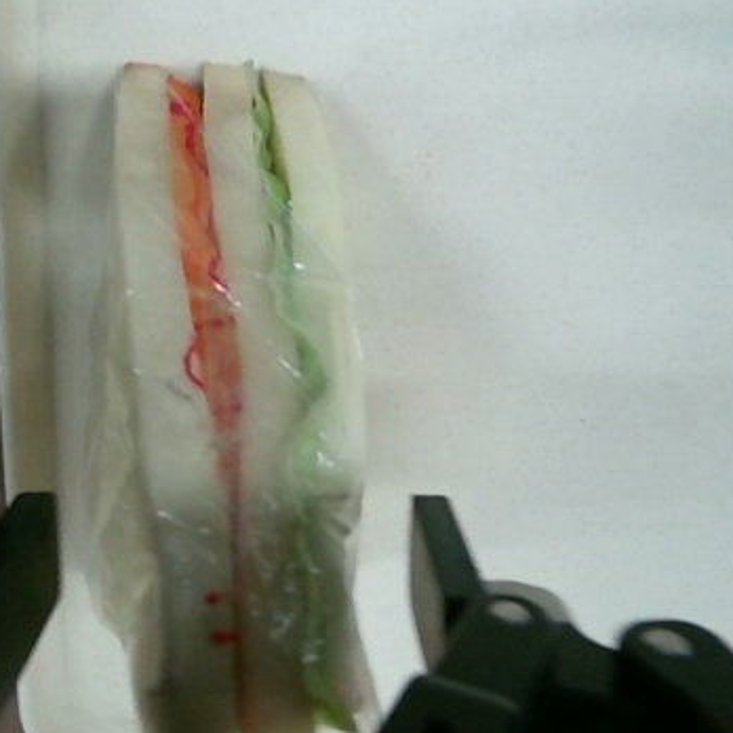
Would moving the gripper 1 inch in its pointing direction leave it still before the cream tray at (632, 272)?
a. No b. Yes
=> b.
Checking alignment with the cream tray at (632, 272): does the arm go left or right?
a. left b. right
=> b.
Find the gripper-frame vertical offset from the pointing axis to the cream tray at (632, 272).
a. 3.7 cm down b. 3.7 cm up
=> b.
